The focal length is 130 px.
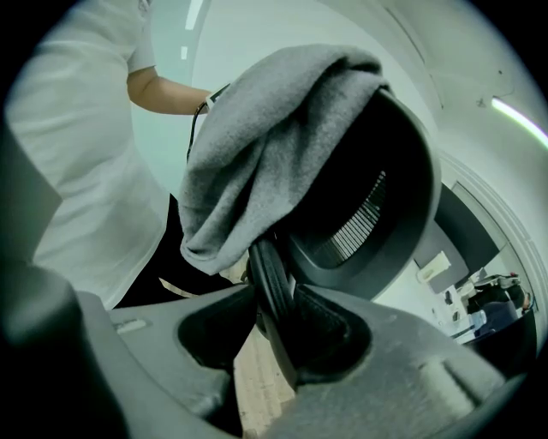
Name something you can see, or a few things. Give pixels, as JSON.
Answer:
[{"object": "garment", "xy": [265, 145]}]

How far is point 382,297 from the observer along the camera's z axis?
38.3 cm
